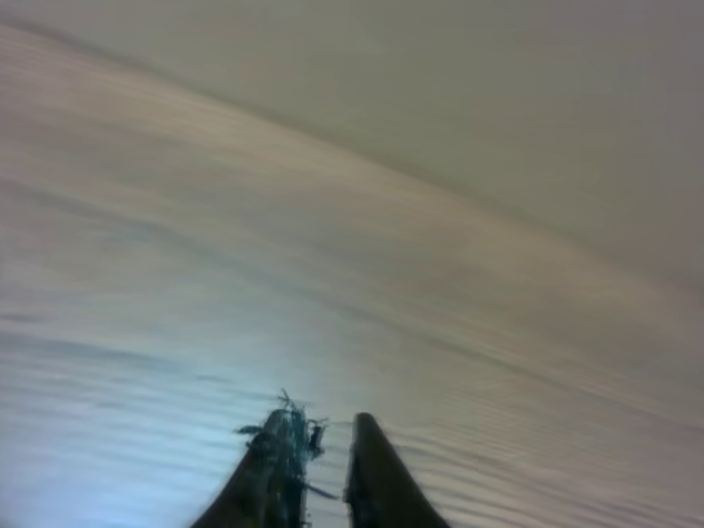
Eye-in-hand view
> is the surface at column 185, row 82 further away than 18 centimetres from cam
Yes.
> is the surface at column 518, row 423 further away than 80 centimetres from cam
No.
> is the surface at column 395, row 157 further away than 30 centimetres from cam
Yes.
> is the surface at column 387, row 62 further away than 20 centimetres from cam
Yes.
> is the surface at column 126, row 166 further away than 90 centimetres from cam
No.
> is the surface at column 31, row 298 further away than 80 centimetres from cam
No.
